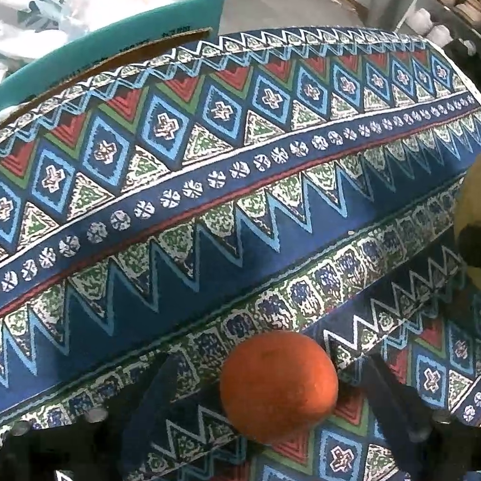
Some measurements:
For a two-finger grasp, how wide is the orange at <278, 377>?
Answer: 4.4 cm.
